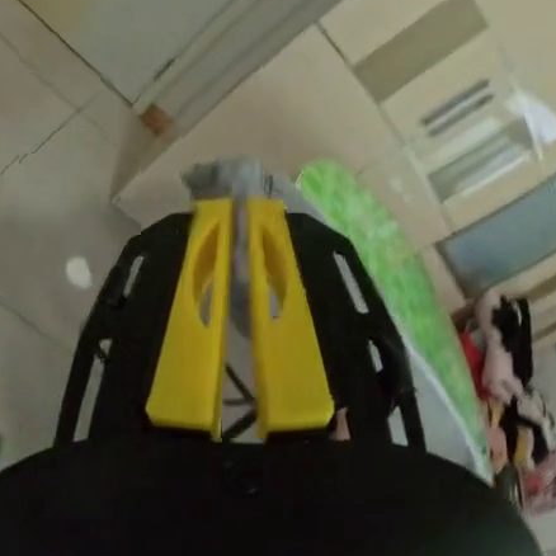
Question: What's the depth to the spot at column 218, row 18? Measure in centimeters. Return JSON.
Answer: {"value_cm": 130}

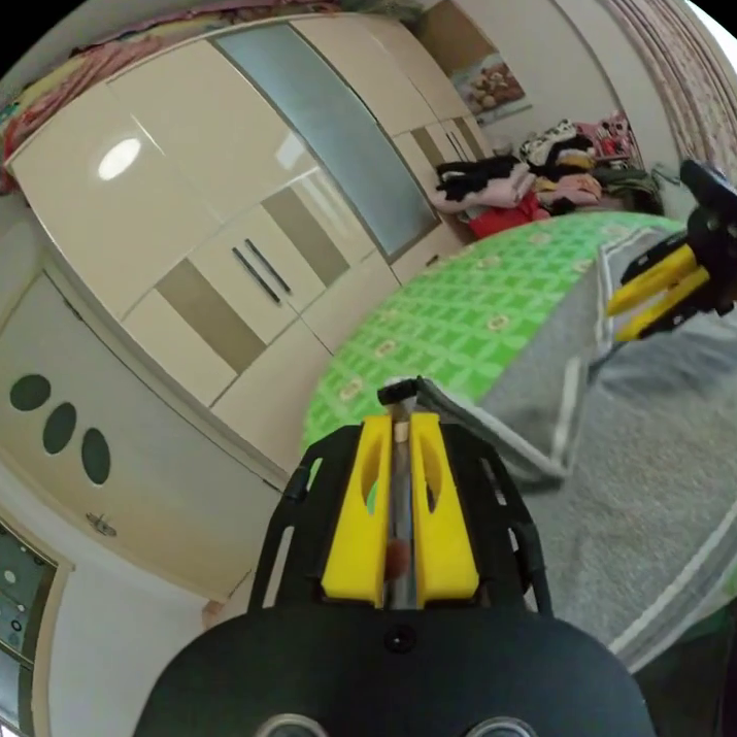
Question: What's the depth to the spot at column 379, row 235? Measure in centimeters. Return JSON.
Answer: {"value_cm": 130}

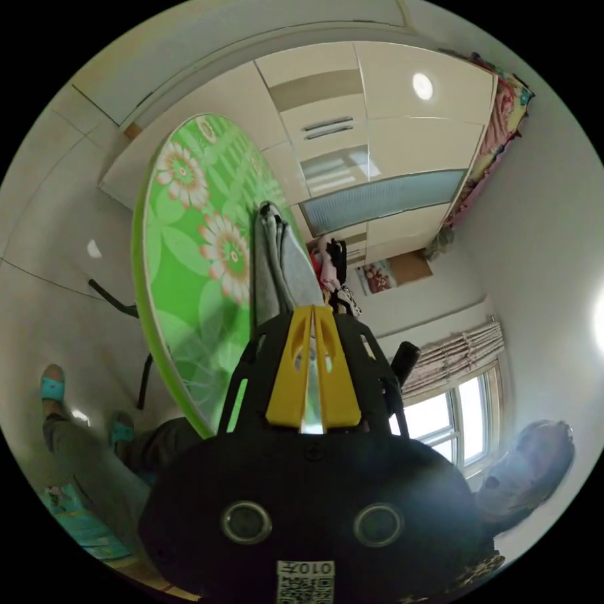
Question: What's the depth to the spot at column 356, row 147? Measure in centimeters. Return JSON.
Answer: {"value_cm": 86}

